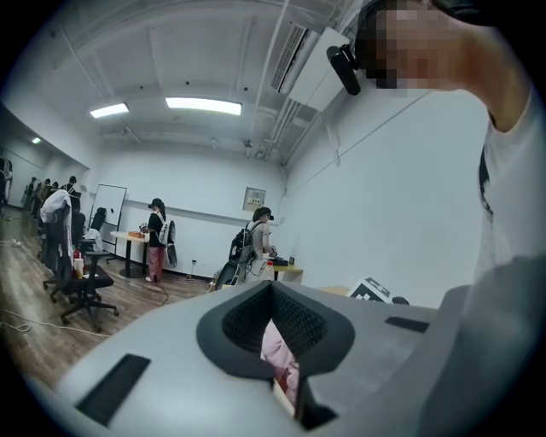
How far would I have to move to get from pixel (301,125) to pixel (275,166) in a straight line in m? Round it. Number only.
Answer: 1.3
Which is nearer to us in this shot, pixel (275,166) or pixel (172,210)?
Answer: pixel (172,210)
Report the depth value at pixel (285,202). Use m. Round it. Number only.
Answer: 2.9
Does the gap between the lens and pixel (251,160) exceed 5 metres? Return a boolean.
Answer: false
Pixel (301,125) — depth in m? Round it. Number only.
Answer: 2.0
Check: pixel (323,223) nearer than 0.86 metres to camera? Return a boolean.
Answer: false
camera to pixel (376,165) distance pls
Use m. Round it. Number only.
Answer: 0.9
